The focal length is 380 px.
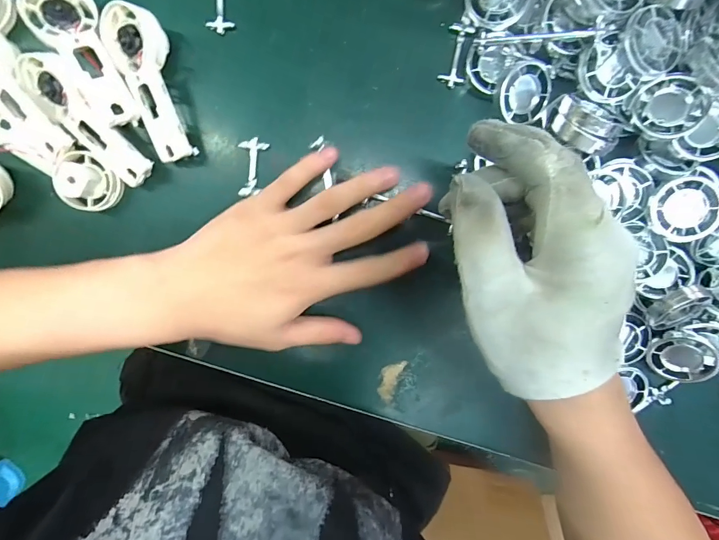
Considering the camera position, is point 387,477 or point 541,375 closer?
point 541,375

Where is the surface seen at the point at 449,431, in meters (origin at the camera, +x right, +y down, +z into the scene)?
(0.070, 0.125, 0.293)

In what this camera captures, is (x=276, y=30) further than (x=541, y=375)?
Yes

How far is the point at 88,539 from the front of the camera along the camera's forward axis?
0.718 feet

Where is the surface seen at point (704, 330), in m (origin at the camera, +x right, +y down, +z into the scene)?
(0.239, 0.042, 0.261)

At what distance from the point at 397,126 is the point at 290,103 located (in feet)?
0.248

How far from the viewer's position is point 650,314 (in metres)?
0.257

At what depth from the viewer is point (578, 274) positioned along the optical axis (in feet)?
0.488

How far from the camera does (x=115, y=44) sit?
0.785ft

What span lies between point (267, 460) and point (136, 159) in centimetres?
21.5

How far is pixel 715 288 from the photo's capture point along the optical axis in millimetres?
262

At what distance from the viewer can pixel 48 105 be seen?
246 millimetres

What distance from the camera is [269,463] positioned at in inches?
9.54

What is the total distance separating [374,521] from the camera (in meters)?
0.234

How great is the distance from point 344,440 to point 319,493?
0.151 meters

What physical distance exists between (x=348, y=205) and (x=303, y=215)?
0.029 m

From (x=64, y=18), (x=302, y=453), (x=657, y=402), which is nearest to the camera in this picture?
(x=64, y=18)

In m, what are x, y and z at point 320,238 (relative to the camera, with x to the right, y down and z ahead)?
(-0.025, -0.020, 0.240)

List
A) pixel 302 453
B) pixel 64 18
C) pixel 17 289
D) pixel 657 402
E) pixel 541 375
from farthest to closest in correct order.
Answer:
pixel 302 453
pixel 657 402
pixel 64 18
pixel 17 289
pixel 541 375

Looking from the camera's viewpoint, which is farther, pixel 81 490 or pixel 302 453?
pixel 302 453

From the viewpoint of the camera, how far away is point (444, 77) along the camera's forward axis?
0.254m

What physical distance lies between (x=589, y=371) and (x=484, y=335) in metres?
0.051

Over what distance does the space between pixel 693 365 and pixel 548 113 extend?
0.201 m
